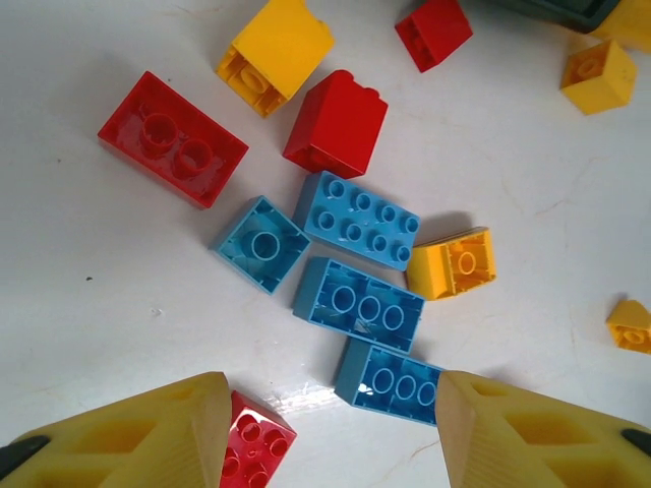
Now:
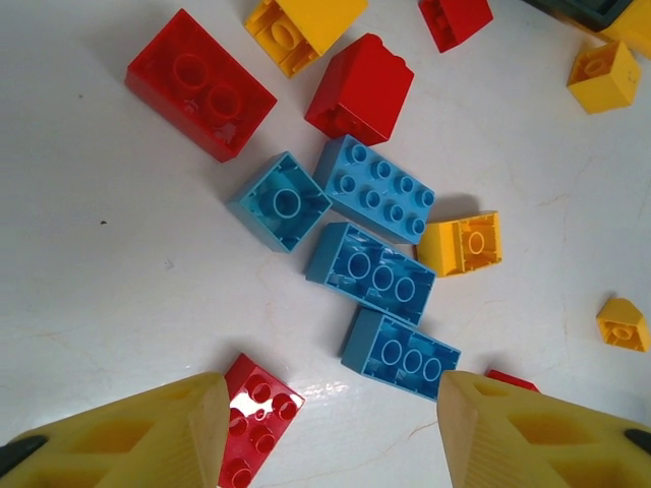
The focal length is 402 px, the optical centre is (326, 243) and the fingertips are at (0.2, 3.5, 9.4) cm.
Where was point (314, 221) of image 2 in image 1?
[296, 259]
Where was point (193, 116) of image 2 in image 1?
[166, 172]
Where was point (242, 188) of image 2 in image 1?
[222, 233]
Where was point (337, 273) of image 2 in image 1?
[322, 308]
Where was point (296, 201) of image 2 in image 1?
[275, 243]
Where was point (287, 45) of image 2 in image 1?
[257, 89]
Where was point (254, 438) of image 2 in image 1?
[248, 475]
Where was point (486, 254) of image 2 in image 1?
[479, 273]
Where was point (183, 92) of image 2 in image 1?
[154, 151]
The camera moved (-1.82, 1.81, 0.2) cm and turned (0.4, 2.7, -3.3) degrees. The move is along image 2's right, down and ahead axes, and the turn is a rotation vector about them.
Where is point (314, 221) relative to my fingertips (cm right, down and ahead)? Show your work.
In image 1: (296, 259)
Lens distortion: small
Without the rotation = (296, 259) rotated by (-0.4, -2.7, 3.3) degrees = (276, 260)
Shift in y = 260 − 221 = 39 px
Pixels from centre = 260 − 243 = 17 px
Depth = (focal length × move down − pixels from centre × move ahead) ÷ shift = (402 × 1.81 − 17 × 0.2) ÷ 39 = (727.62 − 3.4) ÷ 39 = 724.22 ÷ 39 = 18.6 cm
Right of the camera = (x − centre x) × depth ÷ focal length = (314 − 326) × 18.6 ÷ 402 = -0.6 cm
Down from the camera = (y − centre y) × depth ÷ focal length = (221 − 243) × 18.6 ÷ 402 = -1.0 cm
From the fingertips = (right, down, depth) − fingertips = (-0.6, -1.0, 18.6) − (0.2, 3.5, 9.4) = (-0.8, -4.5, 9.2) cm
Between the fingers? no
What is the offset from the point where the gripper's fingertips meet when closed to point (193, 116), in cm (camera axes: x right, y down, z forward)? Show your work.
In image 1: (166, 172)
Lens distortion: small
Without the rotation = (166, 172) rotated by (-0.4, -2.7, 3.3) degrees = (148, 164)
Shift in y = 164 − 116 = 48 px
Pixels from centre = 164 − 243 = -79 px
Depth = (focal length × move down − pixels from centre × move ahead) ÷ shift = (402 × 1.81 − (-79) × 0.2) ÷ 48 = (727.62 − (-15.8)) ÷ 48 = 743.42 ÷ 48 = 15.5 cm
Right of the camera = (x − centre x) × depth ÷ focal length = (193 − 326) × 15.5 ÷ 402 = -5.1 cm
Down from the camera = (y − centre y) × depth ÷ focal length = (116 − 243) × 15.5 ÷ 402 = -4.9 cm
From the fingertips = (right, down, depth) − fingertips = (-5.1, -4.9, 15.5) − (0.2, 3.5, 9.4) = (-5.3, -8.4, 6.1) cm
Between the fingers? no
